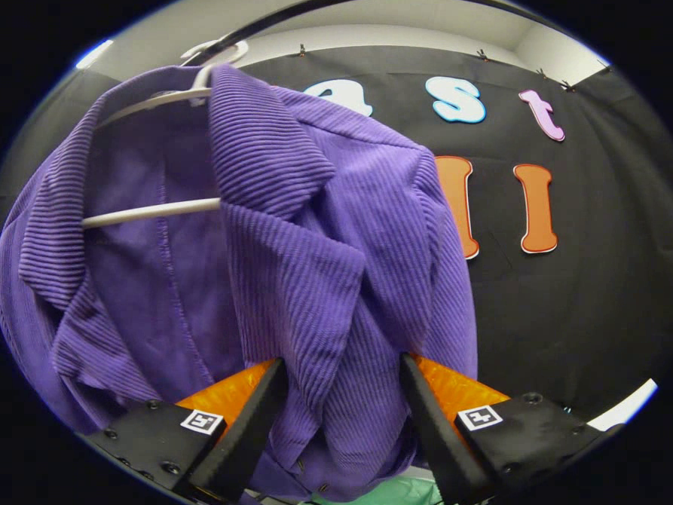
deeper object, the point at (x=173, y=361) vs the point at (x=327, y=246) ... The point at (x=173, y=361).
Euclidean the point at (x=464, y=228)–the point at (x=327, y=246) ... 619 millimetres.
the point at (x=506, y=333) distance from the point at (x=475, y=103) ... 891 millimetres.
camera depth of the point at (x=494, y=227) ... 598 millimetres.
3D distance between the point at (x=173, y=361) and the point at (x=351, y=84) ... 924 millimetres.
